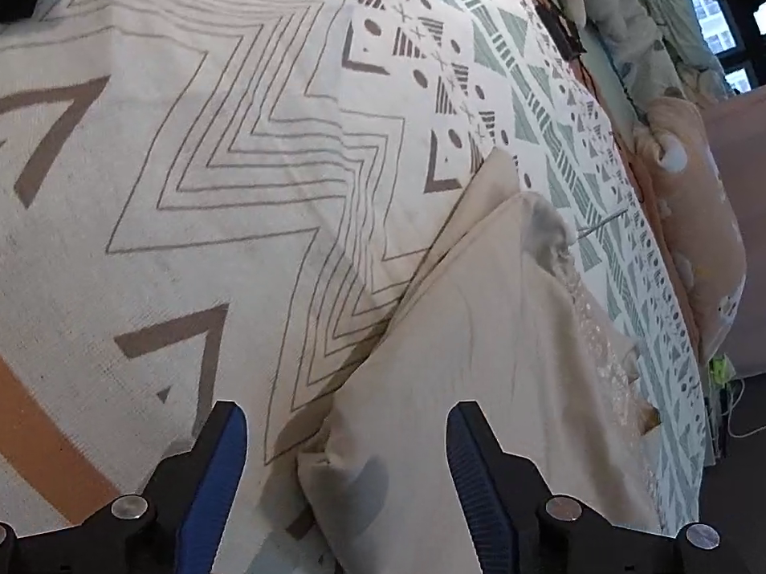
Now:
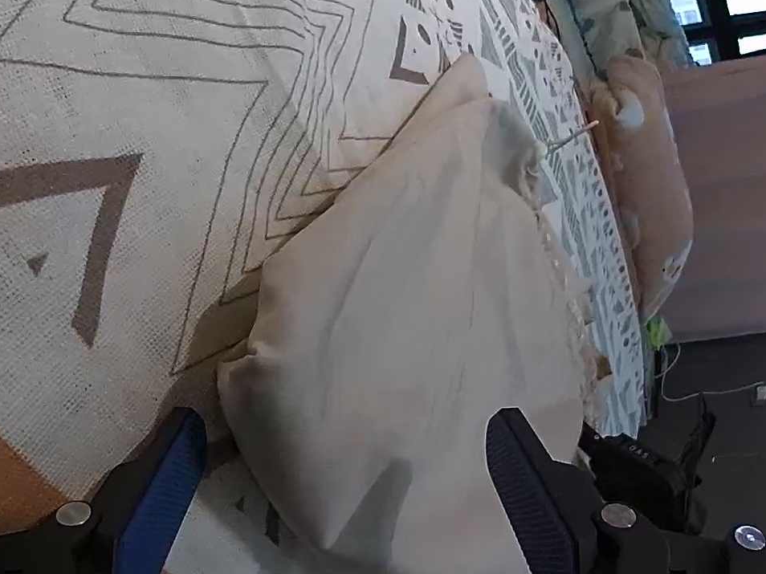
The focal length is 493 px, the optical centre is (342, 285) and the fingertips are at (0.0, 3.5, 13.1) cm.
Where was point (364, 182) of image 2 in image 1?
[408, 300]
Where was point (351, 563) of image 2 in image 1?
out of view
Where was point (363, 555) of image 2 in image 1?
out of view
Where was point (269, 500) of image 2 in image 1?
[336, 557]
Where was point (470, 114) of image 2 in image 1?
[502, 215]
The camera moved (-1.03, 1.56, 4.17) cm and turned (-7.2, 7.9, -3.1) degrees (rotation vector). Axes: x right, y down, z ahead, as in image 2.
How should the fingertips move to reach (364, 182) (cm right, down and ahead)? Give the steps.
In image 1: (408, 300)
Lens distortion: small
With the camera's turn undone = (408, 300) rotated by (7.2, -7.9, 3.1) degrees = (340, 240)
Shift in y = 240 - 182 = 58 px
Pixels from centre = 240 - 285 = -45 px
Depth = (focal length * move down - pixels from centre * move ahead) / shift = (493 * 1.56 - (-45) * 4.17) / 58 = (769.08 - (-187.65)) / 58 = 956.73 / 58 = 16.5 cm
Right of the camera = (x - centre x) * depth / focal length = (364 - 342) * 16.5 / 493 = 0.7 cm
Down from the camera = (y - centre y) * depth / focal length = (182 - 285) * 16.5 / 493 = -3.4 cm
From the fingertips = (right, down, depth) - fingertips = (0.7, -3.4, 16.5) - (0.0, 3.5, 13.1) = (0.7, -6.9, 3.4) cm
Between the fingers? no
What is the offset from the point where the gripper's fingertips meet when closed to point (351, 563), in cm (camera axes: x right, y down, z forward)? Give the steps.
In image 1: out of view, so can't triangulate
Estimated depth: about 13.0 cm
Right of the camera: about 0.3 cm
Down from the camera: about 8.3 cm
From the fingertips = (right, down, depth) - fingertips = (0.3, 8.3, 13.0) - (0.0, 3.5, 13.1) = (0.3, 4.8, -0.1) cm
Between the fingers? no
